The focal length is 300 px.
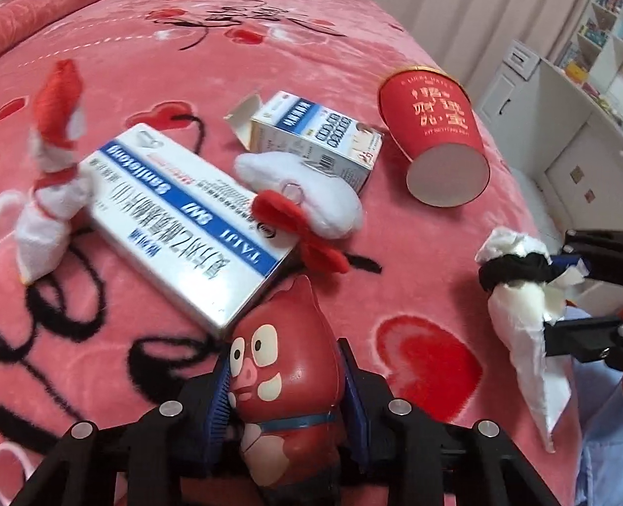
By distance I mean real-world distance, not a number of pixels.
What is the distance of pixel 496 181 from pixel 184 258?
274 mm

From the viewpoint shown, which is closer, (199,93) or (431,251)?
(431,251)

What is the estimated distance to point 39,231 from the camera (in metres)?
0.084

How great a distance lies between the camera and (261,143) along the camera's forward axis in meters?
0.154

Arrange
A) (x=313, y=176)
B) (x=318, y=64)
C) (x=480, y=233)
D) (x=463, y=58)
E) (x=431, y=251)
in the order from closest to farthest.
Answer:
(x=313, y=176) → (x=431, y=251) → (x=480, y=233) → (x=318, y=64) → (x=463, y=58)

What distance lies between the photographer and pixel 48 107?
68mm

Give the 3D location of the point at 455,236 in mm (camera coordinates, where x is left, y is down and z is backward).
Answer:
(-89, -12, -172)

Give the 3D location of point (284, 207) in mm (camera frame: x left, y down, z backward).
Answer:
(10, -17, -115)

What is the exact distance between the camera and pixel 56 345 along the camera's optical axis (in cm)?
8.7

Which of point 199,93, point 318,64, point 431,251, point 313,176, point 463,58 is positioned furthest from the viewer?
point 463,58

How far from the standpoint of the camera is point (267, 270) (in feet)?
0.376

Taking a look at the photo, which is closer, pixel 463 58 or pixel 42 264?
pixel 42 264

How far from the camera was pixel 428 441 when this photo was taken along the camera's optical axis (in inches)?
2.42

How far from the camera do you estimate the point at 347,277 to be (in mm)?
140

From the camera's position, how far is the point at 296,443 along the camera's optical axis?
2.98 inches

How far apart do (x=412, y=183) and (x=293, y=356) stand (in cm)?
12.3

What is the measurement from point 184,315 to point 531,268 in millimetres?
149

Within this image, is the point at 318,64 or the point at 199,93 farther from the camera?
the point at 318,64

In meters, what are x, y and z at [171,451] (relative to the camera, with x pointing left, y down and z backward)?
(0.034, 0.049, -0.058)

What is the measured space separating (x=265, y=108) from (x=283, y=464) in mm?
162

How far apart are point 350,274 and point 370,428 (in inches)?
3.13

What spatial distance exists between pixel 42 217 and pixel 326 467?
0.139 m

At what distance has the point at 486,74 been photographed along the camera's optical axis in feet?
4.706
